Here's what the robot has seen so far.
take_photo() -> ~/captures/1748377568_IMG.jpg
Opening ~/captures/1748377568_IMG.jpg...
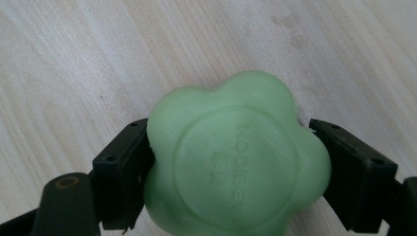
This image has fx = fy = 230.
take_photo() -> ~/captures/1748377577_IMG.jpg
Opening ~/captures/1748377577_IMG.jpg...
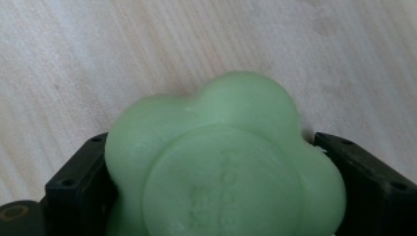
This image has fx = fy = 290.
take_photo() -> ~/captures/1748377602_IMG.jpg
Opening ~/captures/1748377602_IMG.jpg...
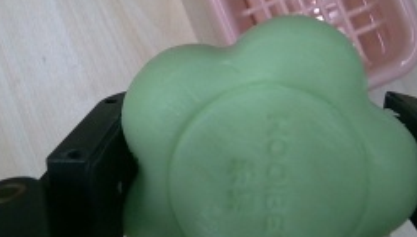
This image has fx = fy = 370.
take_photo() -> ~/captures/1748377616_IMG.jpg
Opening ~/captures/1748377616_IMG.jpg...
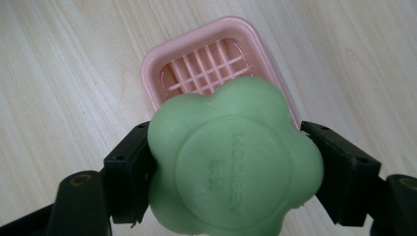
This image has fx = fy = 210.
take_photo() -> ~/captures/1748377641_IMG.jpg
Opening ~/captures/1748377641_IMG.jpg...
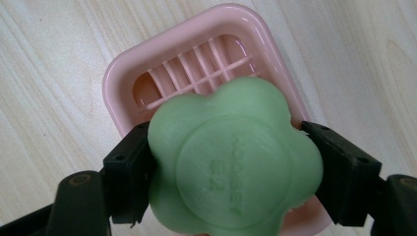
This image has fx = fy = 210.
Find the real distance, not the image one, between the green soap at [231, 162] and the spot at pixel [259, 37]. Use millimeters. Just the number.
62

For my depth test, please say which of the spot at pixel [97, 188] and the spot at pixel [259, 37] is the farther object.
spot at pixel [259, 37]

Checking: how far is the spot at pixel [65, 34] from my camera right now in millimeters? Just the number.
131

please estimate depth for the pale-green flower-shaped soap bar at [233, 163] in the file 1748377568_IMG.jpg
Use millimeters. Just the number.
62

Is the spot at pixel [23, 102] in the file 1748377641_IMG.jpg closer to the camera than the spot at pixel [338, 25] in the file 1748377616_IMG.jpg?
Yes

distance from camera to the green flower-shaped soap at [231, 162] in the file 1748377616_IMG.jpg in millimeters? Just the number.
65

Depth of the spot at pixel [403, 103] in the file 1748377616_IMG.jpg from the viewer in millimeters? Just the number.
173

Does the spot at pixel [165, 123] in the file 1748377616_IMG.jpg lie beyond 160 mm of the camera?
No

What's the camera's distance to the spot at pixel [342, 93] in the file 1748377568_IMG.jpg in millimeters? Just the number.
106

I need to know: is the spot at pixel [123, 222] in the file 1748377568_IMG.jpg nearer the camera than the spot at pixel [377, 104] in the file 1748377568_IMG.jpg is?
Yes

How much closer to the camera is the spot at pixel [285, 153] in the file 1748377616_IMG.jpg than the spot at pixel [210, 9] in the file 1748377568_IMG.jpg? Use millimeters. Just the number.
39

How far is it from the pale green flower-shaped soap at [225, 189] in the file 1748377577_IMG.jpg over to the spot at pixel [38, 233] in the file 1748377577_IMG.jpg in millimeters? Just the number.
39

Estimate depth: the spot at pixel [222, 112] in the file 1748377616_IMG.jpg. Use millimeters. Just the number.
67

